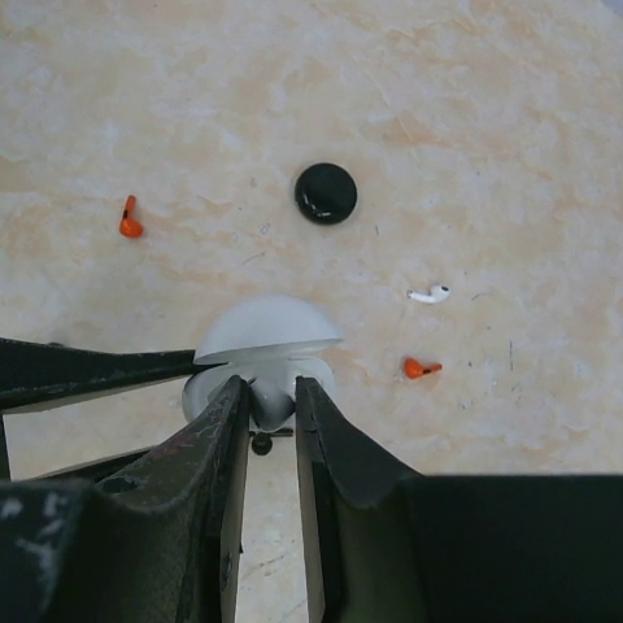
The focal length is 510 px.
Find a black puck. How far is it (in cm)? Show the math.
Location: (325, 192)
Edge pixels: (303, 171), (348, 216)
Size in pixels = √((348 - 303)² + (216 - 171)²) = 64 px
Physical size ≈ 4.8 cm
Distance = focal length × physical size / size in pixels = 510 × 4.8 / 64 = 38.2 cm
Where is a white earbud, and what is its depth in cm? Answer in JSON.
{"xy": [431, 295], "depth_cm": 41.0}
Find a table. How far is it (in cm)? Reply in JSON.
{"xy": [522, 104], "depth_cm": 46.0}
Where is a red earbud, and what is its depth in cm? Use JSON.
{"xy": [418, 369], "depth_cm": 38.9}
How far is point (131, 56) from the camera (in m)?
0.391
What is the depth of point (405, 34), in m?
0.445
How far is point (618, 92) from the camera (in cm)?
48.6
